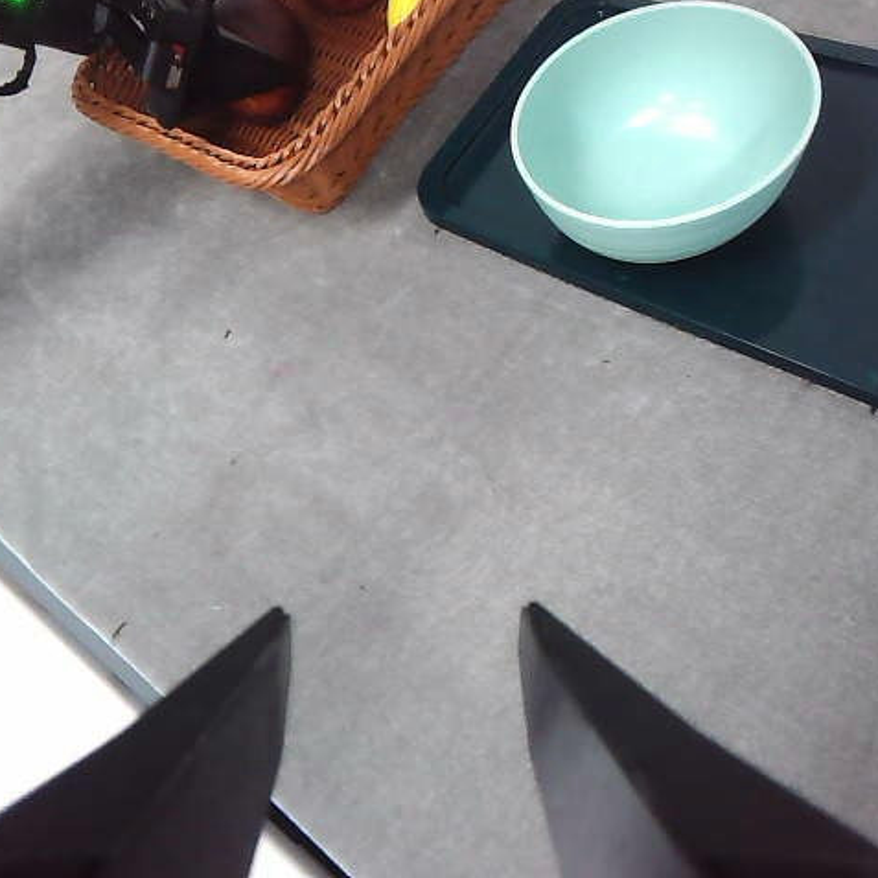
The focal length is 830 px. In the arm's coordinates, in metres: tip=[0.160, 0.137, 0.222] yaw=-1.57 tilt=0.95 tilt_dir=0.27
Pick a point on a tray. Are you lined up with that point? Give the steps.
Tray: at (847, 289)
Spot straight below the gripper: (603, 800)
Gap right in the image ≈ 0.120 m
Gap up in the image ≈ 0.185 m
Image right, in the arm's axes = (cos(yaw), sin(yaw)) = (cos(-1.57), sin(-1.57)) = (0.001, -1.000)
Image up, in the arm's axes = (-sin(yaw), cos(yaw)) = (1.000, 0.001)
Move = gap right · image right + gap up · image up = 0.120 · (0.001, -1.000) + 0.185 · (1.000, 0.001) = (0.185, -0.120) m
New position = tip + move = (0.160, 0.137) + (0.185, -0.120) = (0.345, 0.017) m
Distance to move = √(0.185² + (-0.120)²) = 0.221 m
Lined up (within 0.02 m)? 0.221 ≥ 0.02, so no
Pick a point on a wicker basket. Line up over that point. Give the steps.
Wicker basket: at (372, 72)
Spot straight below the gripper: (603, 800)
Gap right in the image ≈ -0.061 m
Gap up in the image ≈ 0.315 m
Image right, in the arm's axes = (cos(yaw), sin(yaw)) = (cos(-1.57), sin(-1.57)) = (0.001, -1.000)
Image up, in the arm's axes = (-sin(yaw), cos(yaw)) = (1.000, 0.001)
Move = gap right · image right + gap up · image up = -0.061 · (0.001, -1.000) + 0.315 · (1.000, 0.001) = (0.315, 0.061) m
New position = tip + move = (0.160, 0.137) + (0.315, 0.061) = (0.475, 0.198) m
Distance to move = √(0.315² + 0.061²) = 0.321 m
Already lined up (within 0.02 m)? 0.321 ≥ 0.02, so no
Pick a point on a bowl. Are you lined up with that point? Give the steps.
Bowl: at (663, 127)
Spot straight below the gripper: (603, 800)
Gap right in the image ≈ 0.065 m
Gap up in the image ≈ 0.284 m
Image right, in the arm's axes = (cos(yaw), sin(yaw)) = (cos(-1.57), sin(-1.57)) = (0.001, -1.000)
Image up, in the arm's axes = (-sin(yaw), cos(yaw)) = (1.000, 0.001)
Move = gap right · image right + gap up · image up = 0.065 · (0.001, -1.000) + 0.284 · (1.000, 0.001) = (0.284, -0.065) m
New position = tip + move = (0.160, 0.137) + (0.284, -0.065) = (0.444, 0.072) m
Distance to move = √(0.284² + (-0.065)²) = 0.291 m
Lined up (within 0.02 m)? 0.291 ≥ 0.02, so no
